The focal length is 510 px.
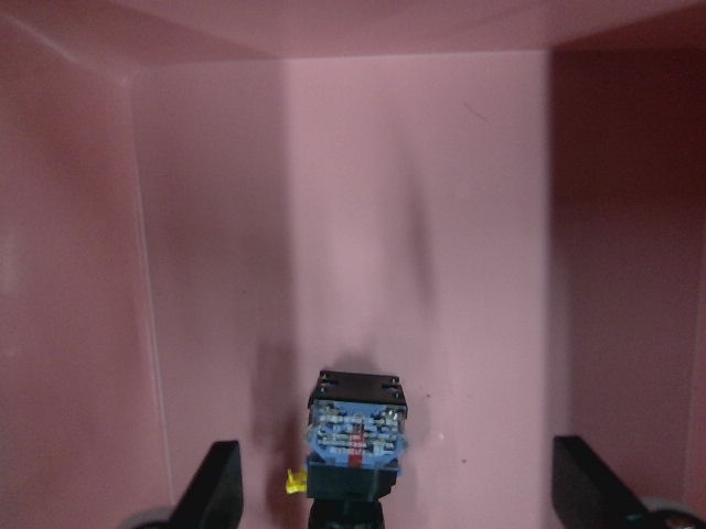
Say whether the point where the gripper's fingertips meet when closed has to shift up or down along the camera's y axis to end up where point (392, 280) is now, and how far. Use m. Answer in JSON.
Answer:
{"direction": "up", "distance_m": 0.052}

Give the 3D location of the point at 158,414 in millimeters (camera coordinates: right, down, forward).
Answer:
(-78, 59, 204)

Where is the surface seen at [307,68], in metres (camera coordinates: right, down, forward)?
(-0.017, -0.070, 0.182)

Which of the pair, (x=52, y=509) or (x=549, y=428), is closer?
(x=52, y=509)

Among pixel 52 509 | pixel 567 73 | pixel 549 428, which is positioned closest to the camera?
pixel 52 509

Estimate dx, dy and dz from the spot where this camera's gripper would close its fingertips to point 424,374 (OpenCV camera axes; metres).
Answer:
(0.015, -0.015, 0.043)

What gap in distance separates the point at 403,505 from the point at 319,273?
4.09 inches

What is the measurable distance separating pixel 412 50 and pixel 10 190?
136 millimetres

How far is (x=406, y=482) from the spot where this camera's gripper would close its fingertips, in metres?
0.06

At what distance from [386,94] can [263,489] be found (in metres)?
0.16

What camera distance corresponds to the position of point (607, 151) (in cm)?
18.9

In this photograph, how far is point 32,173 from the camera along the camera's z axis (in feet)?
0.51

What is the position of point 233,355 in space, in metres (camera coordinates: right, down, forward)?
(-0.047, 0.035, 0.200)

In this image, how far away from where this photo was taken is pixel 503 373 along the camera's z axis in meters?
0.20

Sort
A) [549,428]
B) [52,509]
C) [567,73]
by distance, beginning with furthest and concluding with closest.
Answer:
[549,428]
[567,73]
[52,509]

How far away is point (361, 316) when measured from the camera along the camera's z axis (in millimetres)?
198

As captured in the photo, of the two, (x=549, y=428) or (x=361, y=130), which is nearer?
(x=361, y=130)

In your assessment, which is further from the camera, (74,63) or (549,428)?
(549,428)

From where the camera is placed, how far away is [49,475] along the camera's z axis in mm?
159

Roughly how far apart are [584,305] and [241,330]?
0.438 feet

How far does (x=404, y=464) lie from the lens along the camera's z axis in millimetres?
210

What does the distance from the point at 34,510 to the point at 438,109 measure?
18.4 centimetres

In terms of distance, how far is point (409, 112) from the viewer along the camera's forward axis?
0.19 metres

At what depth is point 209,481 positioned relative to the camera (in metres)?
0.12

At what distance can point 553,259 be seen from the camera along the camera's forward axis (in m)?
0.20

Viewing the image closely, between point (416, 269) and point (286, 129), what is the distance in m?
0.07

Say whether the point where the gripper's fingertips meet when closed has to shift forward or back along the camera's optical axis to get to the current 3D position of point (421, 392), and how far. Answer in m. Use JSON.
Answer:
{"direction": "forward", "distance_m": 0.044}
